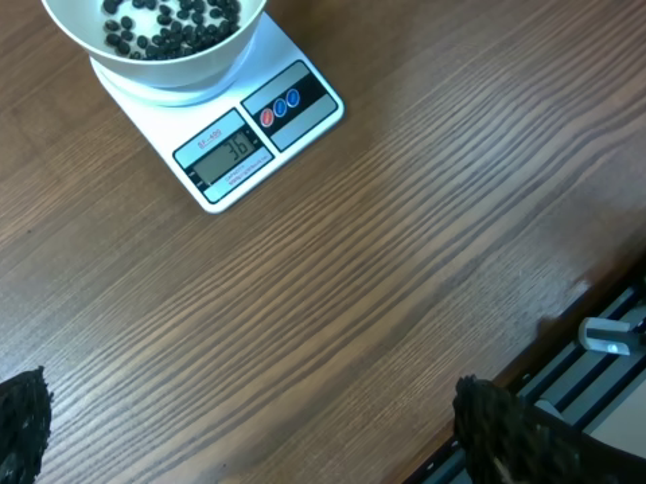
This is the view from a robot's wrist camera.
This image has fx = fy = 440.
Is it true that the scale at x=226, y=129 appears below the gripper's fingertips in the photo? No
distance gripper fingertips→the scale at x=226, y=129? 0.298 m
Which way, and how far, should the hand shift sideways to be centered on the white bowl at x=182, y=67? 0.054 m to the left
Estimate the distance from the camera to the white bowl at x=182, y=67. 0.293 m
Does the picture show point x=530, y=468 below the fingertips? Yes
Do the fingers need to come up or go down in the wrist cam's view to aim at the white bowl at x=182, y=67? Up
